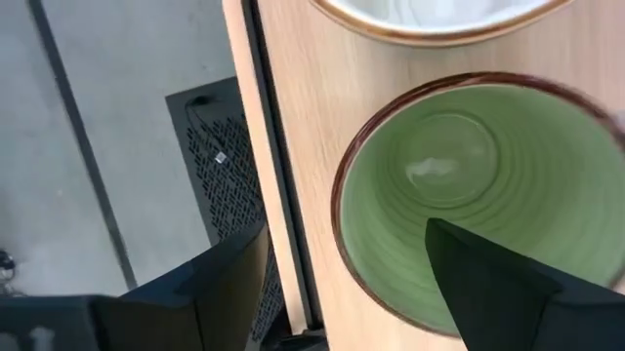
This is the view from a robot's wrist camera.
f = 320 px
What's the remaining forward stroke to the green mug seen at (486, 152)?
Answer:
0.086 m
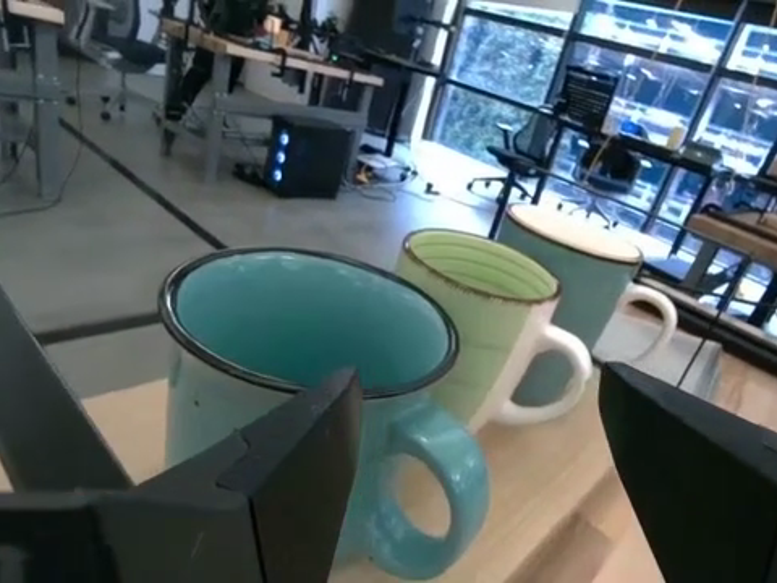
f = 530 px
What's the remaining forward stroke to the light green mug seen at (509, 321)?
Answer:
0.136 m
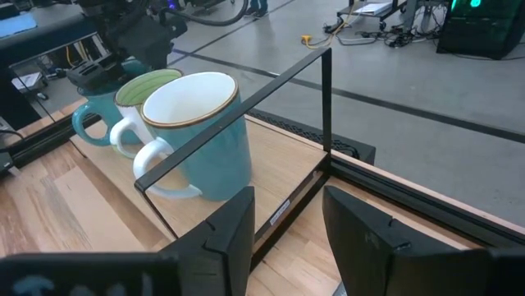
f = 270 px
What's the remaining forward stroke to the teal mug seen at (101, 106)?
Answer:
0.273 m
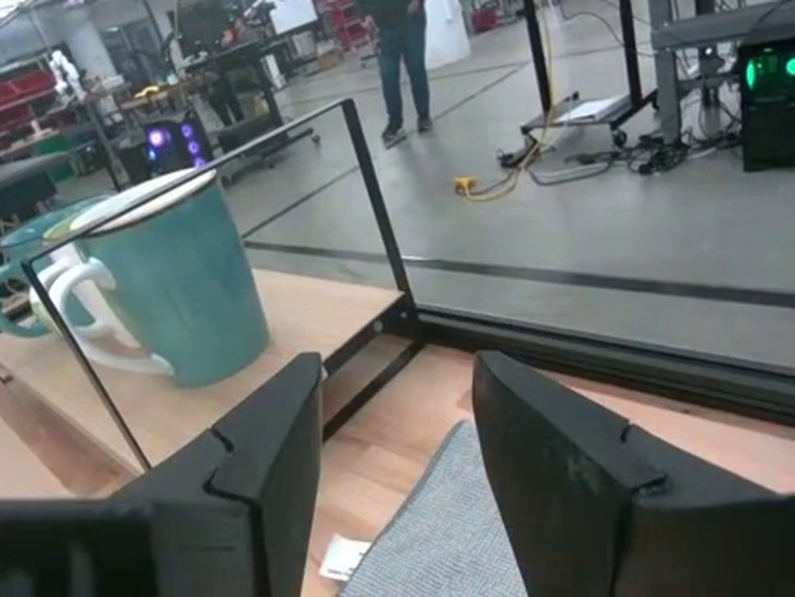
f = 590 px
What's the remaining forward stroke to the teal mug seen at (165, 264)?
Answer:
0.219 m
